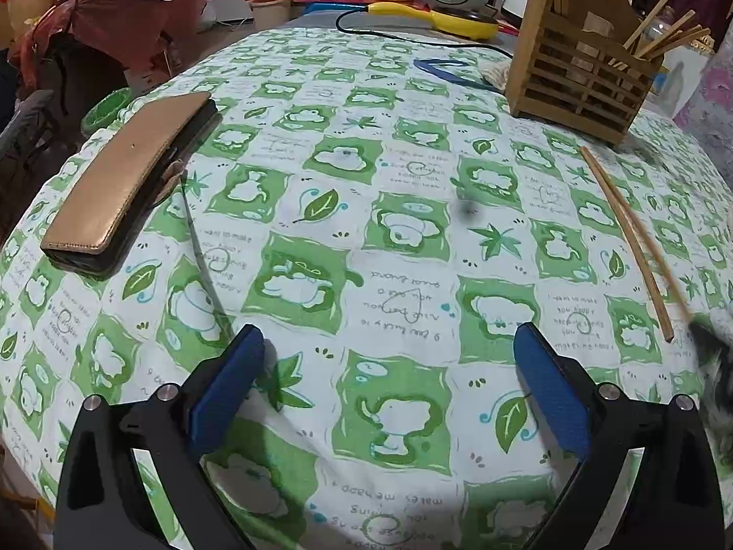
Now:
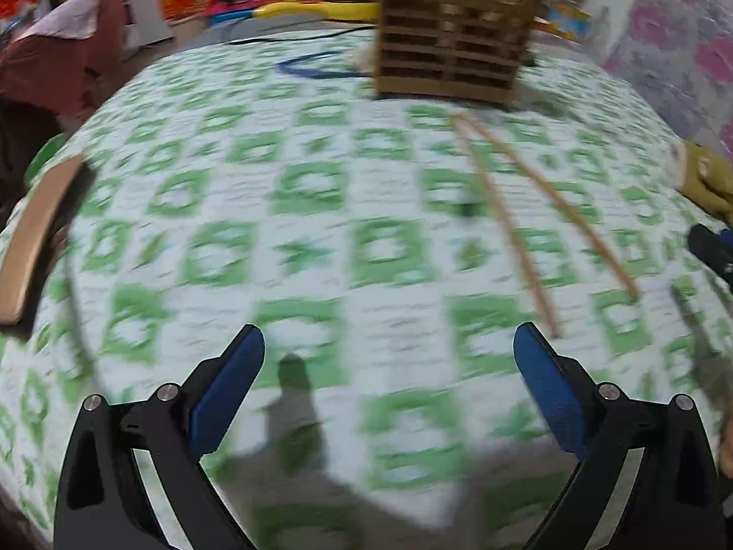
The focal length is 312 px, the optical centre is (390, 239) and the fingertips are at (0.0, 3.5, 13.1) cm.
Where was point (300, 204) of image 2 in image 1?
[483, 195]
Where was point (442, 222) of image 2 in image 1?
[595, 235]
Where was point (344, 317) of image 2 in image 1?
[537, 301]
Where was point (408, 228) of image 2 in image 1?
[572, 234]
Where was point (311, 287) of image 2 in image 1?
[507, 271]
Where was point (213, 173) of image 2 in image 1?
[380, 146]
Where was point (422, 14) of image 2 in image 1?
[568, 50]
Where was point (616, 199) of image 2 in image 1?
[698, 242]
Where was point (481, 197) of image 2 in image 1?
[615, 221]
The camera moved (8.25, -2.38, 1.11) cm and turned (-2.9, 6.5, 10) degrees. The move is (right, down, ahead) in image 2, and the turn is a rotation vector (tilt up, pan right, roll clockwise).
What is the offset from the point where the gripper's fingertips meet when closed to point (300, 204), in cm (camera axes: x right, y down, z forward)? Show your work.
In image 1: (483, 195)
Lens distortion: small
Corrected for the turn = (483, 195) rotated by (2.9, -6.5, -10) degrees = (436, 168)
Parallax in x = 436 - 300 = 136 px
Pixels from centre = 436 - 390 = 46 px
Depth = (focal length × move right - pixels from centre × move ahead) / parallax = (312 × 8.25 - 46 × 1.11) / 136 = (2574 - 51.06) / 136 = 2522.94 / 136 = 18.6 cm
Right of the camera ≈ -5.5 cm
Down from the camera ≈ -2.1 cm
Offset = (right, down, depth) - fingertips = (-5.5, -2.1, 18.6) - (0.0, 3.5, 13.1) = (-5.5, -5.6, 5.5) cm
Would closing now pinch that exact spot? no
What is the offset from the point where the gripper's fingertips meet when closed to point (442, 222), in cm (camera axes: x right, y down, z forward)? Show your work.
In image 1: (595, 235)
Lens distortion: too large to triangulate
Depth by eye ≈ 18.0 cm
Right of the camera = (x - centre x) × depth / focal length = (442 - 390) × 18.0 / 312 = 3.0 cm
Down from the camera = (y - centre y) × depth / focal length = (222 - 239) × 18.0 / 312 = -1.0 cm
Offset = (right, down, depth) - fingertips = (3.0, -1.0, 18.0) - (0.0, 3.5, 13.1) = (3.0, -4.5, 4.9) cm
Would closing now pinch that exact spot? no
